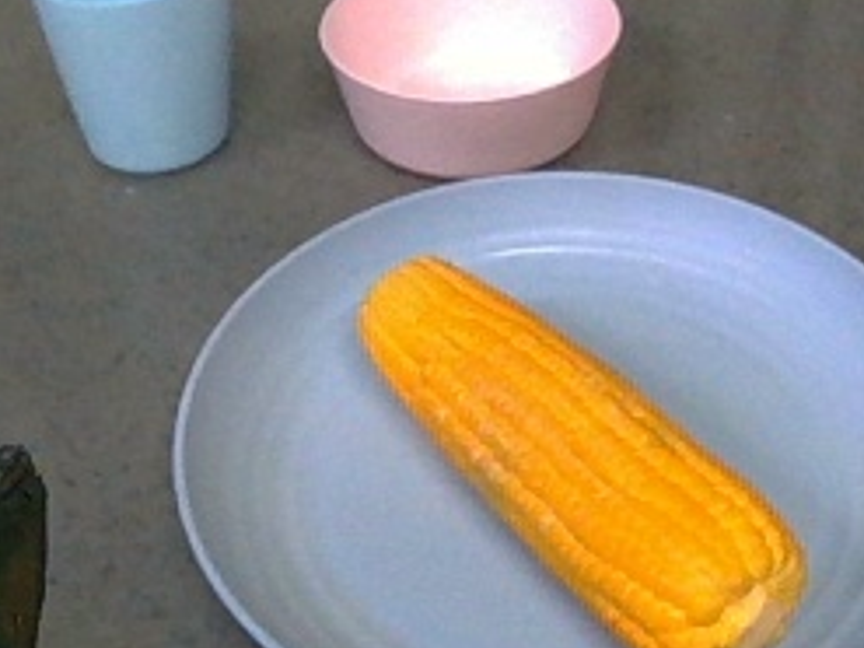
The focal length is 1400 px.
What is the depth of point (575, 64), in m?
0.565
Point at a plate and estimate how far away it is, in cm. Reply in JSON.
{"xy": [341, 537], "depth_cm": 38.4}
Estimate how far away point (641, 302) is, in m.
0.463
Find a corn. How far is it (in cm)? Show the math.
Position in the image: (627, 509)
Edge pixels: (513, 526), (641, 397)
Apparent size = √((641 - 513)² + (526 - 397)²) = 182 px
Real size ≈ 4.7 cm
Distance from the camera = focal length × real size / apparent size = 1400 × 4.7 / 182 = 36.2 cm
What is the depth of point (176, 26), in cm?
50.6
